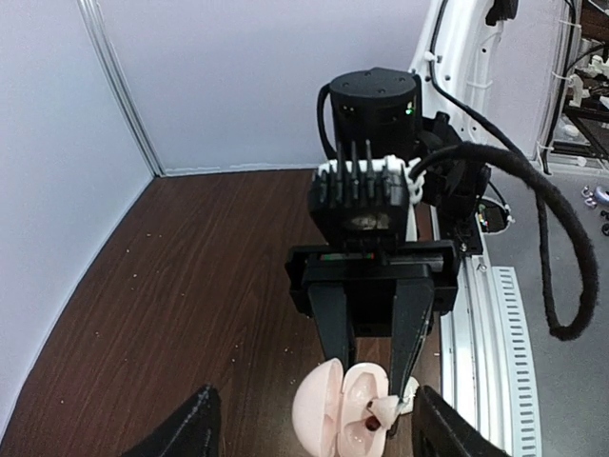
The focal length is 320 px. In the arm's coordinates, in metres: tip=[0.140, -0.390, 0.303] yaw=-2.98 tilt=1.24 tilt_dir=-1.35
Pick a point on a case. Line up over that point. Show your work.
Case: at (328, 419)
Spot straight below the gripper: (329, 426)
Gap right in the picture: about 0.000 m
Gap up in the picture: about 0.004 m
Picture right, in the arm's axes = (cos(yaw), sin(yaw)) = (cos(-2.98), sin(-2.98)) = (-0.987, -0.161)
Picture up, in the arm's axes = (-sin(yaw), cos(yaw)) = (0.161, -0.987)
Move = gap right * picture right + gap up * picture up = 0.000 * (-0.987, -0.161) + 0.004 * (0.161, -0.987) = (0.001, -0.004) m
Target = tip + move = (0.140, -0.390) + (0.001, -0.004) = (0.141, -0.394) m
Distance to move = sqrt(0.001^2 + (-0.004)^2) = 0.004 m
Lined up before the move (within 0.02 m)? 0.004 < 0.02, so yes
